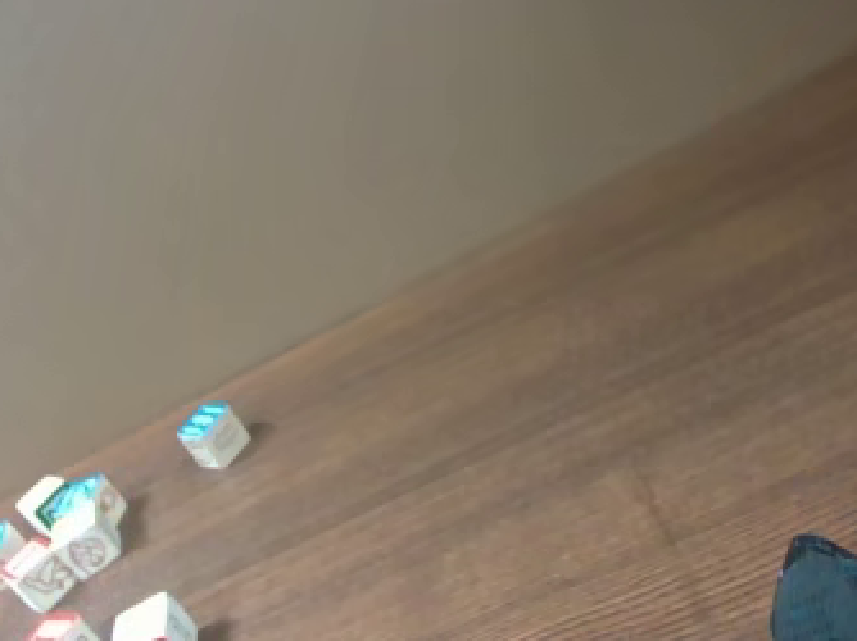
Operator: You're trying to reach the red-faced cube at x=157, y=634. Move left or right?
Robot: left
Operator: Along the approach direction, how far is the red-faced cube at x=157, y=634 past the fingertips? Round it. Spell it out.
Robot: eight inches
